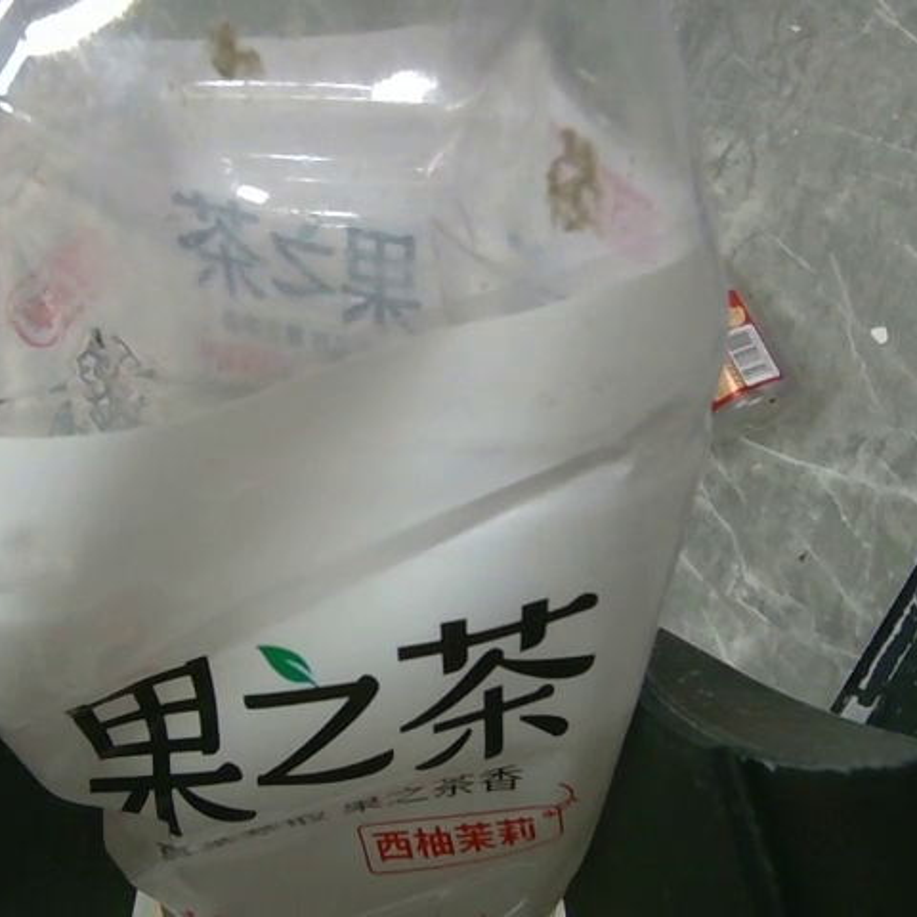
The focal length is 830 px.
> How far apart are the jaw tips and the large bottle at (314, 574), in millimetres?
~85 mm
